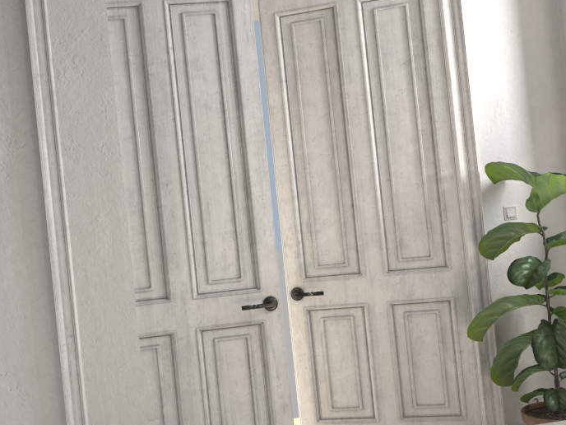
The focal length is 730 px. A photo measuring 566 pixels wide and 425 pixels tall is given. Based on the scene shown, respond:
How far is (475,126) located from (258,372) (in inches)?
72.7

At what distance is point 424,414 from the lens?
4.26 meters

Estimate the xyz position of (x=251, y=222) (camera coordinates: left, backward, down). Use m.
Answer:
(0.17, -3.99, 0.06)

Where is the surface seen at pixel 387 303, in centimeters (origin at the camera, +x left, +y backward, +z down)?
(-60, -428, 53)

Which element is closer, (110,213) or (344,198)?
(110,213)

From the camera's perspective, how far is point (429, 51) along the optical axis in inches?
167

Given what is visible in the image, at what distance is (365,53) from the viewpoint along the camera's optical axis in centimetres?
433

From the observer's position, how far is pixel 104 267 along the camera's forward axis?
3789 mm

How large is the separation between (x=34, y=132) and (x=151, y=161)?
624 millimetres

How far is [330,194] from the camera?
172 inches

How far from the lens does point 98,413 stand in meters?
3.75

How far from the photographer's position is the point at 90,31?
3823 millimetres

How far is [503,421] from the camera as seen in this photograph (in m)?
4.14

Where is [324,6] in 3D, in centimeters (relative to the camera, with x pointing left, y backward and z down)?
(-24, -436, -122)

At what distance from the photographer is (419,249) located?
4271 mm

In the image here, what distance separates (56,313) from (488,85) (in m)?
2.70

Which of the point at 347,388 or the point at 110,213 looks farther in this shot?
the point at 347,388

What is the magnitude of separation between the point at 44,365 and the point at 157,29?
6.16ft

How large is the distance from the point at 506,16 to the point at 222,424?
2.80 meters

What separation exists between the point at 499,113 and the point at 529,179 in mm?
505

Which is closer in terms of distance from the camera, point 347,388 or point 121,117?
point 121,117
